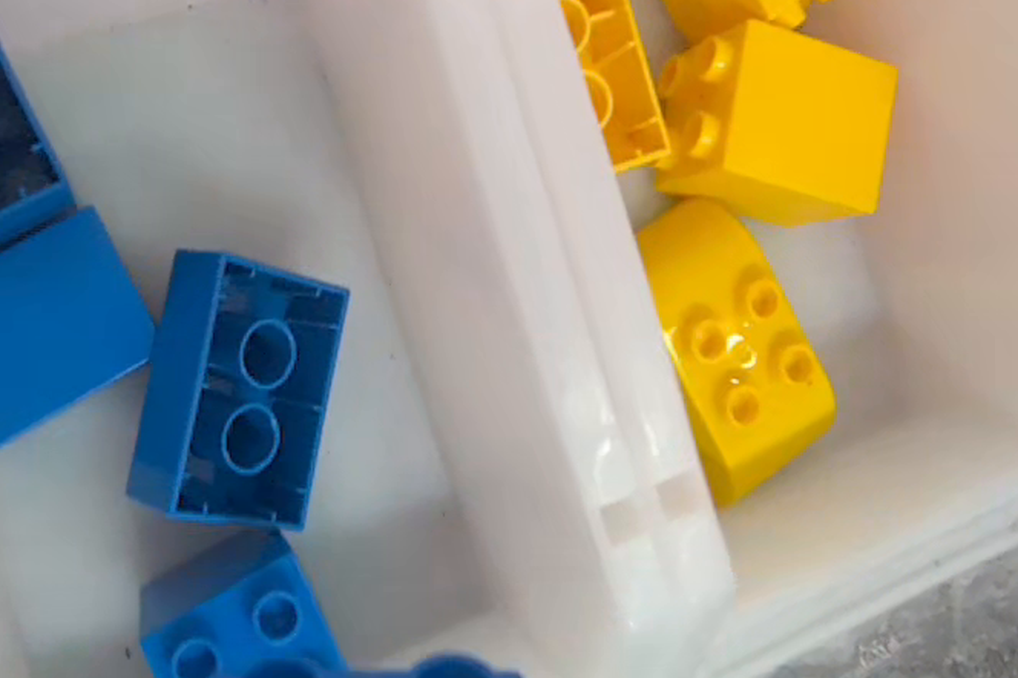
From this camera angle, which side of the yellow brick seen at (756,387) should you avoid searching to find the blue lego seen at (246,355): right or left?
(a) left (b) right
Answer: (b) right
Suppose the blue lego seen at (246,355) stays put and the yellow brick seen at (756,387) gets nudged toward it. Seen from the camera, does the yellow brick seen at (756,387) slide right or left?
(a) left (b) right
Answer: (a) left
